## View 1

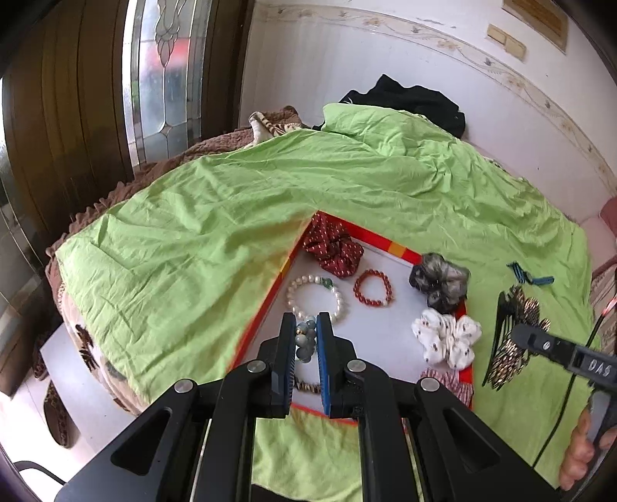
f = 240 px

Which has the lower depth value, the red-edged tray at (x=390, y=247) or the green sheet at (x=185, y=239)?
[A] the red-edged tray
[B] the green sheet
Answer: B
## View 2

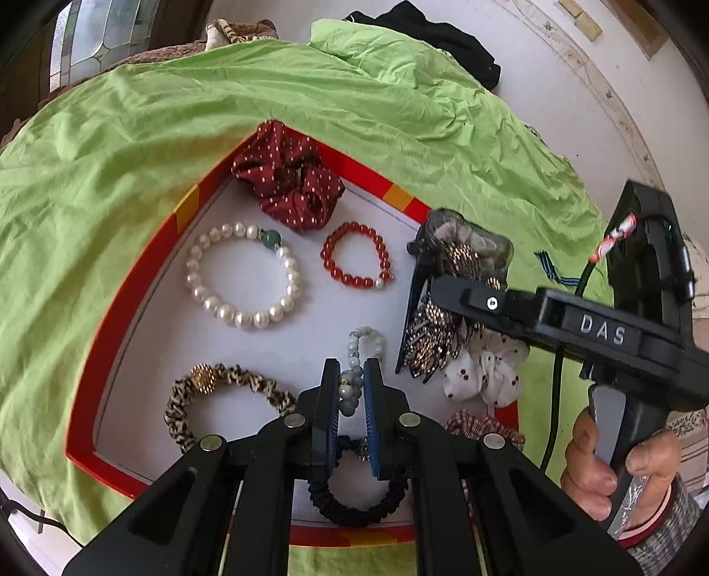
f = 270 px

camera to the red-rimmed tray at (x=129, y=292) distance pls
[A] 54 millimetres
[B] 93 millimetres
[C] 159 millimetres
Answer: B
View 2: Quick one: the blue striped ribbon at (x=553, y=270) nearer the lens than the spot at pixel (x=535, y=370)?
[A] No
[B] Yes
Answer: A
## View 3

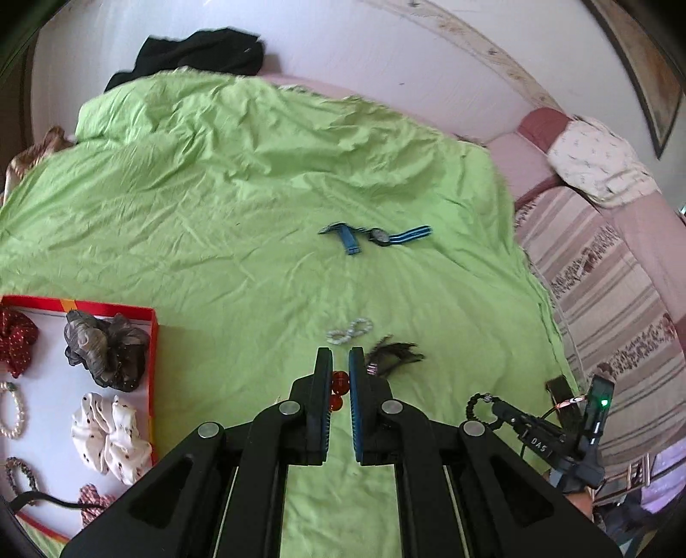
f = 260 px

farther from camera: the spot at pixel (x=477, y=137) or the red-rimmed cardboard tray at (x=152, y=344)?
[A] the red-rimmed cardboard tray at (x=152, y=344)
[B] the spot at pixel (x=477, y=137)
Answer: B
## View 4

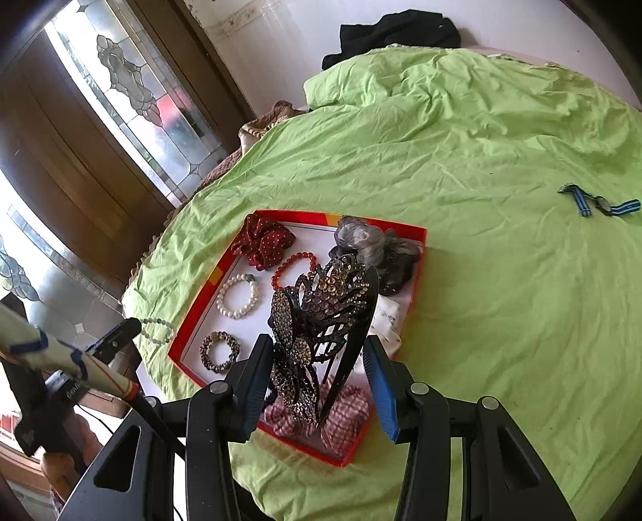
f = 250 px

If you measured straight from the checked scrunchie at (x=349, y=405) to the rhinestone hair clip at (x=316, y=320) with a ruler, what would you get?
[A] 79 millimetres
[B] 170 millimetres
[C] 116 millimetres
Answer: C
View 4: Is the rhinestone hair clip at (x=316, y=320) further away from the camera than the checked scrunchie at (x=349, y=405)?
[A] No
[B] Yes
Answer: A
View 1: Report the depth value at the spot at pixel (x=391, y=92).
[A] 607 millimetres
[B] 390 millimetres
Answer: A
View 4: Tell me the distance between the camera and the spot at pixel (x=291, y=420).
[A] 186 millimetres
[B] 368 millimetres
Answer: A
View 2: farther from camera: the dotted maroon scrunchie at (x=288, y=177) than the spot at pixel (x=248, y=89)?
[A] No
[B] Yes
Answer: A
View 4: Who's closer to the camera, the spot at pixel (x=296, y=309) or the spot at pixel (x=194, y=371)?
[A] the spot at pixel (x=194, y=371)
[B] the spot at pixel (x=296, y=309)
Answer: B
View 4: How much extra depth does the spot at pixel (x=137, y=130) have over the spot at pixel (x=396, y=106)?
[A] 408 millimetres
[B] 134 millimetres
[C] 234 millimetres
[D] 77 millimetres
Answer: C
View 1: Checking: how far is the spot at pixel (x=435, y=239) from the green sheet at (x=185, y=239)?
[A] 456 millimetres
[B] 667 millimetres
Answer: A
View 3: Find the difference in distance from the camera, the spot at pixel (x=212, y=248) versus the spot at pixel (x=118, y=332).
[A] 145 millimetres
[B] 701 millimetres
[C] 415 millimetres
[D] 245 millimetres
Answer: A
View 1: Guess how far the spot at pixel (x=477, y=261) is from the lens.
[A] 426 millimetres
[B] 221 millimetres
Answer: A
